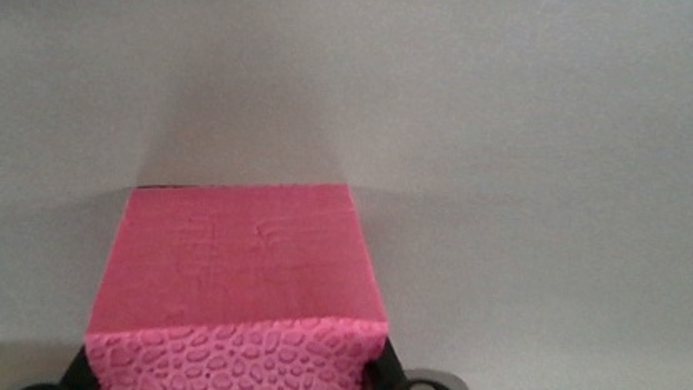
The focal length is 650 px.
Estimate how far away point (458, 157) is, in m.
0.173
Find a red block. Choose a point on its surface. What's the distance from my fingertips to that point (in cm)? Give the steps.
Where the fingertips would meet: pixel (241, 334), depth: about 16.4 cm
Red block: pixel (237, 329), depth: about 12.3 cm
Forward = object depth - fingertip depth = 12.3 - 16.4 = -4.1 cm
Right of the fingertips: about 0.2 cm
Down from the fingertips: about -1.6 cm
Straight-line distance = sqrt(forward^2 + right^2 + down^2) = sqrt((-4.1)^2 + 0.2^2 + (-1.6)^2) = 4.4 cm
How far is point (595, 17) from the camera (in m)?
0.160
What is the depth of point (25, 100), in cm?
16.7
